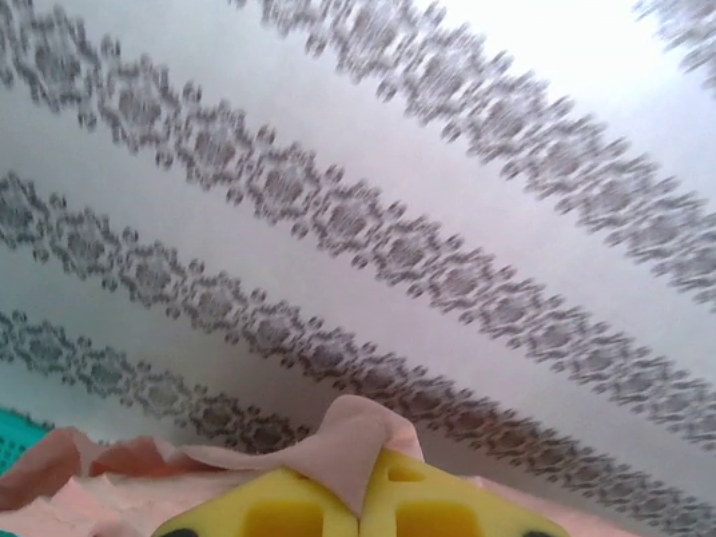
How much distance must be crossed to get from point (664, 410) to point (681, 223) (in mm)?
233

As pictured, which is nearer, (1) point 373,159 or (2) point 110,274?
(1) point 373,159

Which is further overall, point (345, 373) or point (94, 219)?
point (345, 373)

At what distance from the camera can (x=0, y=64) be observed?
36.8cm

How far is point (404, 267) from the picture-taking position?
1.528 feet

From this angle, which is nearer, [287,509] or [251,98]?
[287,509]

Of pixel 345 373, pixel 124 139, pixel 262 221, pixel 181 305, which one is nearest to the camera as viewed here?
pixel 124 139

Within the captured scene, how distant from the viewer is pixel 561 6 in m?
0.361

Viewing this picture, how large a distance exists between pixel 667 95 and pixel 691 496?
518 mm

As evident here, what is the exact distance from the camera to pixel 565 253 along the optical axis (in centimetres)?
46.2

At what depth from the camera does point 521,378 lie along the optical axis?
53.7 centimetres

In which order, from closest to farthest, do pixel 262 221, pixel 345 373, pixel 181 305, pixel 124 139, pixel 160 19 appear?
pixel 160 19 < pixel 124 139 < pixel 262 221 < pixel 181 305 < pixel 345 373

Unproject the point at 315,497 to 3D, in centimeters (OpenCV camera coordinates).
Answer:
(-0.6, 3.2, 7.3)

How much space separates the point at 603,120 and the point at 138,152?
35.7 centimetres

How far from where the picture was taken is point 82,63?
1.213 ft

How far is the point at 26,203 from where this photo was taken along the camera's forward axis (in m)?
0.423

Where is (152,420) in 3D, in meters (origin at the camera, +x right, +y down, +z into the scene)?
(-0.219, 0.162, 0.554)

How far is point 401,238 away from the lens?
1.477 ft

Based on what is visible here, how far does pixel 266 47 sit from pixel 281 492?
0.353 metres

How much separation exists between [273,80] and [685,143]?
32.3 cm

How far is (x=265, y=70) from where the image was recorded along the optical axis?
37.6 cm

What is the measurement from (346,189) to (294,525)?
36.7 cm

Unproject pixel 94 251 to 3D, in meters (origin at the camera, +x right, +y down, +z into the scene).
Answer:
(-0.226, -0.014, 0.448)
